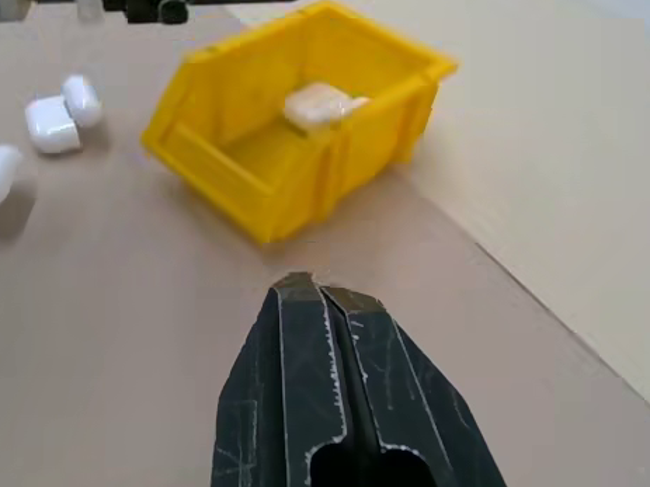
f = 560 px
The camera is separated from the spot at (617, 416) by 289 mm.
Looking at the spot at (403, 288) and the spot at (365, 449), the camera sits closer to the spot at (365, 449).
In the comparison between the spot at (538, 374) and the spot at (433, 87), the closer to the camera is the spot at (538, 374).
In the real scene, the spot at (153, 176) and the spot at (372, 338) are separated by 319 mm, point to point.
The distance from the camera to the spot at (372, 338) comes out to 72 mm.
